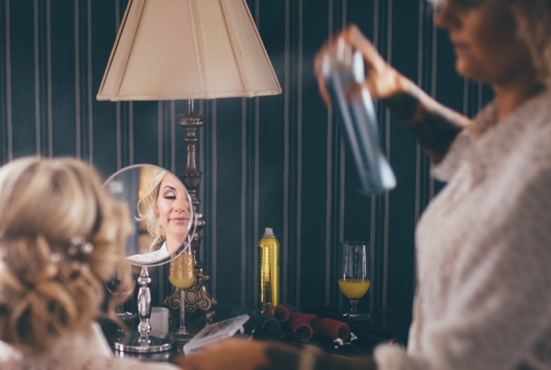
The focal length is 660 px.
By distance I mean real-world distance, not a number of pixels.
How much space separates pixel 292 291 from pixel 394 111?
2.83ft

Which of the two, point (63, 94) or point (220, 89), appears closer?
point (220, 89)

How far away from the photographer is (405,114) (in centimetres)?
127

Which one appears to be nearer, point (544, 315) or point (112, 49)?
point (544, 315)

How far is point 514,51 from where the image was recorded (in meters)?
0.90

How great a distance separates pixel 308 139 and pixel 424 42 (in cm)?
41

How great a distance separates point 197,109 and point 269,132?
8.8 inches

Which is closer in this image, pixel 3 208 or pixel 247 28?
pixel 3 208

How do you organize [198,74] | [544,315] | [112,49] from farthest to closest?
[112,49] > [198,74] > [544,315]

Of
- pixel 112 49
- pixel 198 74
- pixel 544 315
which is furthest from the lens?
pixel 112 49

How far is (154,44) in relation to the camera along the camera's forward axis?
60.6 inches

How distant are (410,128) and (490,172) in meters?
0.41

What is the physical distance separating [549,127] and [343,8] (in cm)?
119

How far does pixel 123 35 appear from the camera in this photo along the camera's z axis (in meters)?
1.58

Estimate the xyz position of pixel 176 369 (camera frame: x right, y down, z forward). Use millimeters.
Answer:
(-128, 240, 846)

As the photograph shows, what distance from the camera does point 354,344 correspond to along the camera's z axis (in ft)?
5.11

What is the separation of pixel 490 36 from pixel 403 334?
111cm

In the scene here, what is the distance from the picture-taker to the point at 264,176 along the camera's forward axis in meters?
1.98

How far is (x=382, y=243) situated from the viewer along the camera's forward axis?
1.99 meters

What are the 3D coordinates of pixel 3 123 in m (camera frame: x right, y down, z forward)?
(-0.83, -0.19, 1.95)

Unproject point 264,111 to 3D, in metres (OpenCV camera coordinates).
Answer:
(-0.03, -0.21, 1.97)

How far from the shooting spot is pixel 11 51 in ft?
6.35

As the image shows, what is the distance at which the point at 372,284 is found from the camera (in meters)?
1.99
